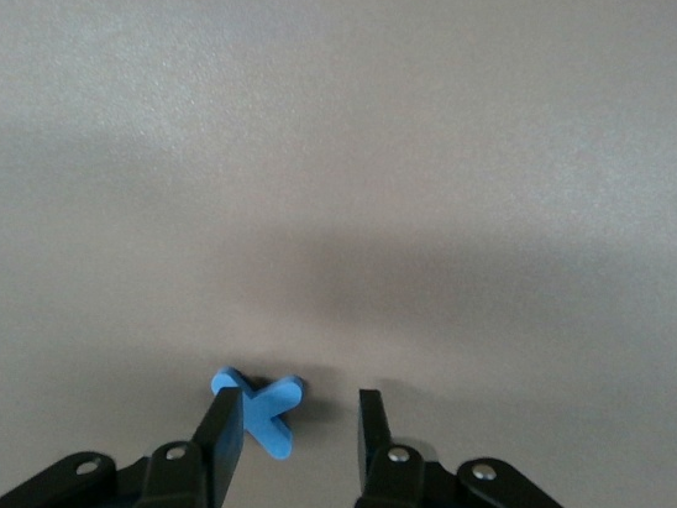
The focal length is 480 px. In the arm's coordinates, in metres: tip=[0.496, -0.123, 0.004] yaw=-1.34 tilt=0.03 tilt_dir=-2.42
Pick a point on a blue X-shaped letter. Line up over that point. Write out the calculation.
Blue X-shaped letter: pixel (262, 410)
Where the gripper would land: (300, 415)
Offset right in the image ~ -0.012 m
Offset up in the image ~ 0.005 m
Image right, in the arm's axes = (cos(yaw), sin(yaw)) = (cos(-1.34), sin(-1.34)) = (0.229, -0.973)
Image up, in the arm's axes = (-sin(yaw), cos(yaw)) = (0.973, 0.229)
Move = offset right * image right + offset up * image up = -0.012 * (0.229, -0.973) + 0.005 * (0.973, 0.229) = (0.002, 0.013) m
Goal = tip + move = (0.496, -0.123) + (0.002, 0.013) = (0.498, -0.110) m
Distance to move = sqrt(0.002**2 + 0.013**2) = 0.013 m
Already lined up (within 0.02 m)? 0.013 < 0.02, so yes
